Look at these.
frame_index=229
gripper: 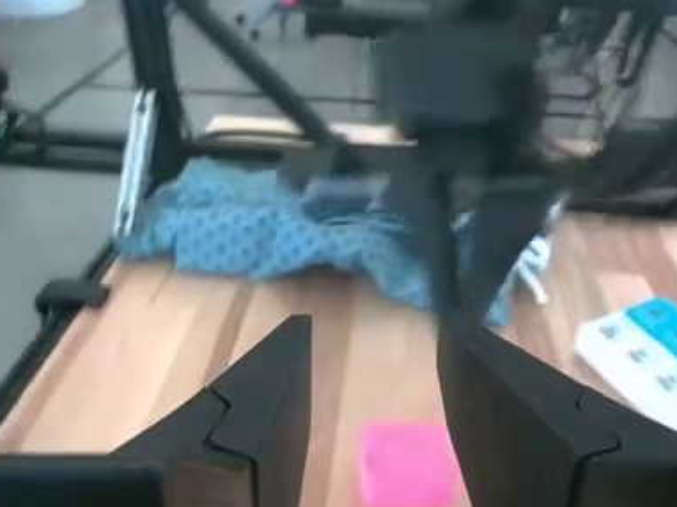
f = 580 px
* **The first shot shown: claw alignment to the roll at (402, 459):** right by 0.041 m / down by 0.205 m
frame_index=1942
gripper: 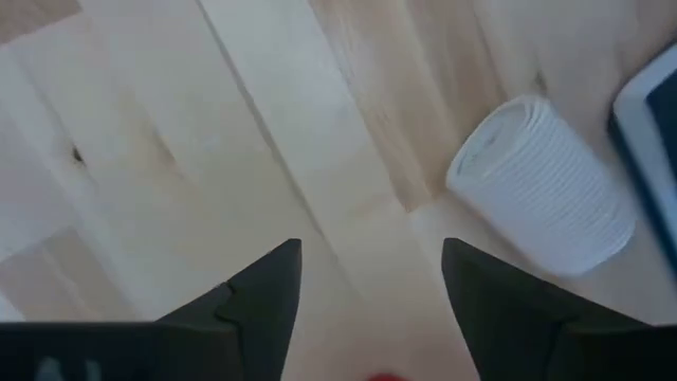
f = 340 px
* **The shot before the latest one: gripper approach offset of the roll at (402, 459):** 0.196 m
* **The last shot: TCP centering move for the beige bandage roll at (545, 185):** right by 0.084 m / up by 0.004 m
